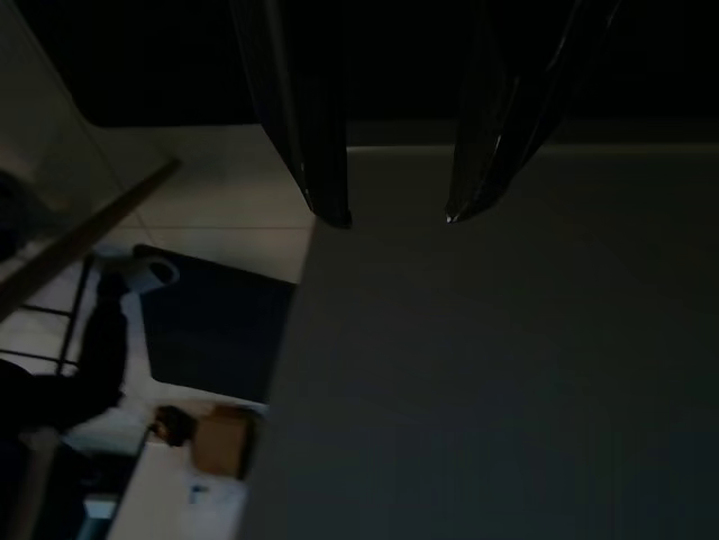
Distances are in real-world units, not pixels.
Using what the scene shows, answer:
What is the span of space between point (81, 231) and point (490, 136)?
82.7 cm

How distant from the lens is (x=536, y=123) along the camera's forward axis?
0.07 metres

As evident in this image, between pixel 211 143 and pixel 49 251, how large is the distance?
376mm

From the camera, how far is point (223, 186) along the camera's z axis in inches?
39.72

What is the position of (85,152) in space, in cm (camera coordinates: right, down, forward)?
(-59.6, -25.9, 96.2)

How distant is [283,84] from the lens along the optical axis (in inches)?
2.62

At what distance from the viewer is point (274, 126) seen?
75 mm

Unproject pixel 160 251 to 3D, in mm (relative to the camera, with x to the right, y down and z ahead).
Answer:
(-542, -56, 1203)

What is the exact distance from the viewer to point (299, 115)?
0.07 meters

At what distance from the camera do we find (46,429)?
906 mm

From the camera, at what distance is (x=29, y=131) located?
93.9 cm

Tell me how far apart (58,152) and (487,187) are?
114.5 centimetres

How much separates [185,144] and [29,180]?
429 mm

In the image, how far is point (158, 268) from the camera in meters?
1.23

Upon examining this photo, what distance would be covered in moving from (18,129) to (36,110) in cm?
8.0

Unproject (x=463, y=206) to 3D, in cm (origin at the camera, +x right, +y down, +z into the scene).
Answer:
(2.3, -1.5, 10.0)

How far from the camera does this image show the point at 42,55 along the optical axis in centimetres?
82.4

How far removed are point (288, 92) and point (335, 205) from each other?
0.097 feet
